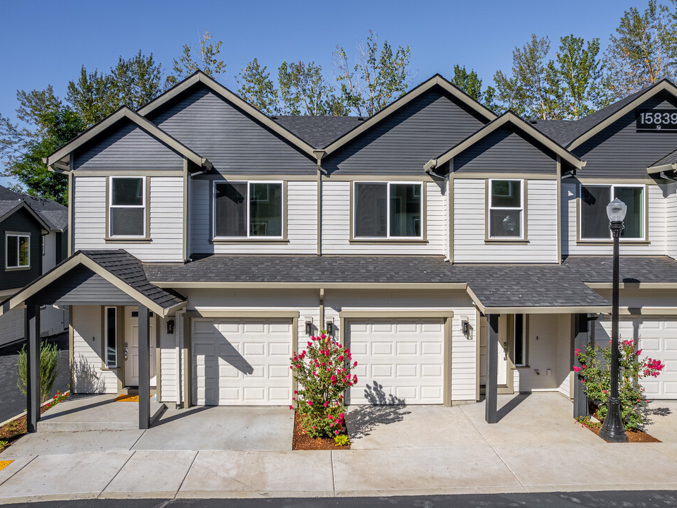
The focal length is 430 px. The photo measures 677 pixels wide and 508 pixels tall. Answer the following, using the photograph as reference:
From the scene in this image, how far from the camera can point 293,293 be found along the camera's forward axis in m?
10.4

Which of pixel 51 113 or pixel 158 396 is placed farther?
pixel 51 113

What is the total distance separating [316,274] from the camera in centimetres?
1033

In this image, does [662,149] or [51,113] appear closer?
[662,149]

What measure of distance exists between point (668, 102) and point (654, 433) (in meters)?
8.96

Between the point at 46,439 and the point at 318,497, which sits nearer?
the point at 318,497

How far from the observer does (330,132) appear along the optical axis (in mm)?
12961

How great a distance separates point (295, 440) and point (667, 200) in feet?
38.3

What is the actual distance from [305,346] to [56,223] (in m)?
17.8

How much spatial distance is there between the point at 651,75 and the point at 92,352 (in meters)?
30.7

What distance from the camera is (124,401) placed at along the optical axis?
1031cm

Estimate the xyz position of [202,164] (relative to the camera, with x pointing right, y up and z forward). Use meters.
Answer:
(-3.40, 2.25, 10.74)

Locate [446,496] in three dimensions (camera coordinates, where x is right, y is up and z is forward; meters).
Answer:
(1.64, -3.69, 6.68)

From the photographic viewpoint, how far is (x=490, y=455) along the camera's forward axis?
26.3 feet

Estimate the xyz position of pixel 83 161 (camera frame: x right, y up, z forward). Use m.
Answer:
(-6.38, 2.32, 10.61)

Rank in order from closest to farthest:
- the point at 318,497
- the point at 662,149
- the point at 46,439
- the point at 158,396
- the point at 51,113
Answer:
the point at 318,497 < the point at 46,439 < the point at 158,396 < the point at 662,149 < the point at 51,113

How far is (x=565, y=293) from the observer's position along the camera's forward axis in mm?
9899

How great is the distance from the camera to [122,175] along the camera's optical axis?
10.6 meters

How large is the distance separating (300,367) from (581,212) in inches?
344

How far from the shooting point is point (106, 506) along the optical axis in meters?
6.19

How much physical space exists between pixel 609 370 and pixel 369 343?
5.16 metres

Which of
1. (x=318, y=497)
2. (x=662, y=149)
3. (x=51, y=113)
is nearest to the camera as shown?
(x=318, y=497)

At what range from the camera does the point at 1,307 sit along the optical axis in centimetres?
880
